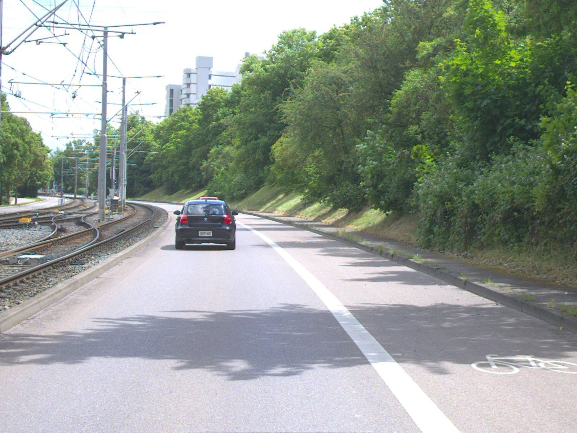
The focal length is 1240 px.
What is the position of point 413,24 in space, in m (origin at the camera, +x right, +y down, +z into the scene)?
(3.96, -6.05, 39.33)

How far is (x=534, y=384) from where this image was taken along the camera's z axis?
1036cm

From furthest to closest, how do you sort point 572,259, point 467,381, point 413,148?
point 413,148, point 572,259, point 467,381

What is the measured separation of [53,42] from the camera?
115ft

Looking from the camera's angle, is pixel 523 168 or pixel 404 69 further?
pixel 404 69

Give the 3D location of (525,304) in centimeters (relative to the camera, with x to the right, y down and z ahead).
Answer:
(320, 118, 1670)

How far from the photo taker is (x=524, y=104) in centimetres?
2982

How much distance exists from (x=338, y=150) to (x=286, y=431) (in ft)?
161

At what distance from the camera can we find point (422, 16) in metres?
39.6

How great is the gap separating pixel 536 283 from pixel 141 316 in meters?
7.25

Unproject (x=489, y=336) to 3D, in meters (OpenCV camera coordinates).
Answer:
(2.21, 1.32, 13.67)

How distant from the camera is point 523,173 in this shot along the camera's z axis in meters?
25.9

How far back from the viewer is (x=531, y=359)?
464 inches

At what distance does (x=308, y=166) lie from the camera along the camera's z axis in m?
67.9

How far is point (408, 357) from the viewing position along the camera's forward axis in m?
11.8

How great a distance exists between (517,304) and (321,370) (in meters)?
6.78

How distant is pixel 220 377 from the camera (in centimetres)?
1050

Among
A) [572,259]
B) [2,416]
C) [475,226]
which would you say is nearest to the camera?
[2,416]

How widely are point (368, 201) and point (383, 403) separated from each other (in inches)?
1883

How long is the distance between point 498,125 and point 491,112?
467 mm

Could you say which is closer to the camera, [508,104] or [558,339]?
[558,339]

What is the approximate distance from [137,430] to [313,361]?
3.76 metres
